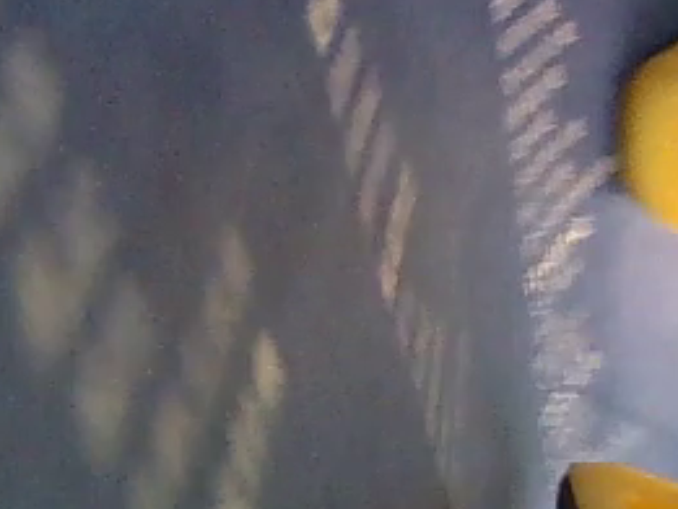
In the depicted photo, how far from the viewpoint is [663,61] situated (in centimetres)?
9.3

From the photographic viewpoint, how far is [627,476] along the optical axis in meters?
0.086

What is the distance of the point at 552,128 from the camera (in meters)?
0.095

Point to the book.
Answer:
(188, 159)

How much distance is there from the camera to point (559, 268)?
10.6cm

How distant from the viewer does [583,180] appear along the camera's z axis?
0.325 ft

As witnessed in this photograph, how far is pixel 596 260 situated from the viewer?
0.350 feet

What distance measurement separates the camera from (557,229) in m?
0.103
